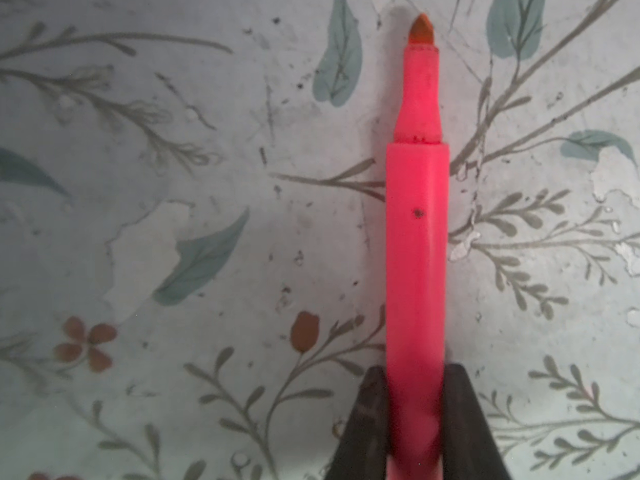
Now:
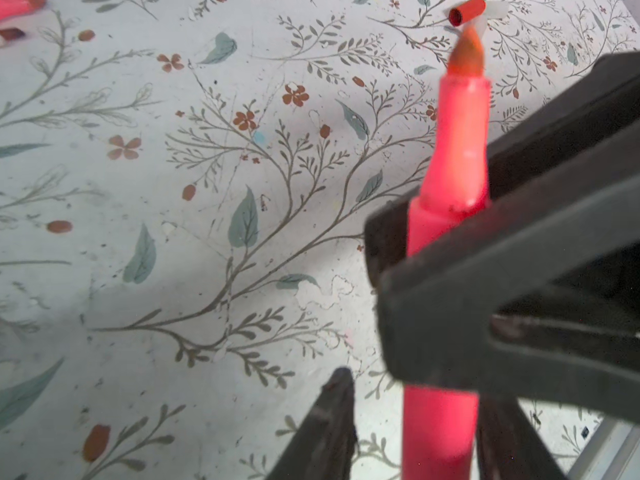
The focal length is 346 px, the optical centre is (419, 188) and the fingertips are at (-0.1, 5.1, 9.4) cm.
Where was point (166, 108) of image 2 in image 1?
out of view
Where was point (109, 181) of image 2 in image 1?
out of view
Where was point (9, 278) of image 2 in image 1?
[151, 66]
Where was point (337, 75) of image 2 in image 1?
out of view
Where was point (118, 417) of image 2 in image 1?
[328, 307]
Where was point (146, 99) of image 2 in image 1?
out of view
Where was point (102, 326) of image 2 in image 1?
[292, 173]
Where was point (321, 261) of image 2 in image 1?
out of view
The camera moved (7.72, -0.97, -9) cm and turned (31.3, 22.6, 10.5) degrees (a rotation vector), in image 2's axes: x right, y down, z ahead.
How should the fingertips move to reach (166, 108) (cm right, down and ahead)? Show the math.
In image 1: out of view, so can't triangulate
Depth: about 18.8 cm
Right of the camera: about -13.7 cm
Down from the camera: about -4.0 cm
Offset = (right, down, depth) - fingertips = (-13.7, -4.0, 18.8) - (-0.1, 5.1, 9.4) = (-13.6, -9.1, 9.4) cm
Between the fingers? no
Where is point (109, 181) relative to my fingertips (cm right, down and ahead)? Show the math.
In image 1: out of view, so can't triangulate
Depth: about 16.6 cm
Right of the camera = (x - centre x) * depth / focal length = (109 - 419) * 16.6 / 346 = -14.9 cm
Down from the camera = (y - centre y) * depth / focal length = (181 - 188) * 16.6 / 346 = -0.3 cm
Offset = (right, down, depth) - fingertips = (-14.9, -0.3, 16.6) - (-0.1, 5.1, 9.4) = (-14.8, -5.4, 7.2) cm
Between the fingers? no
